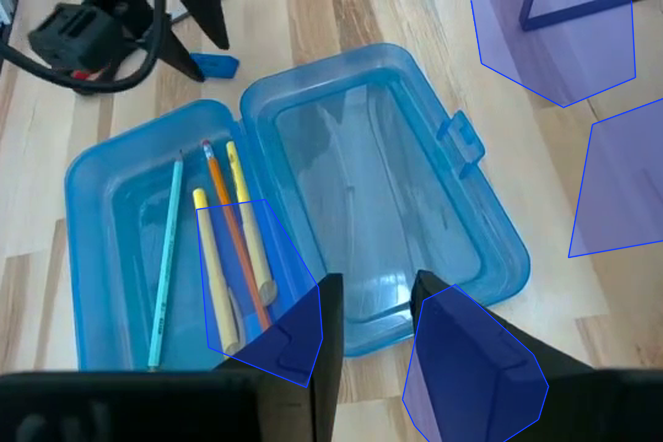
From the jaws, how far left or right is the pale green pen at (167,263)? Left by 13.7 cm
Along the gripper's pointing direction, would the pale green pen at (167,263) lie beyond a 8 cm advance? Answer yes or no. Yes
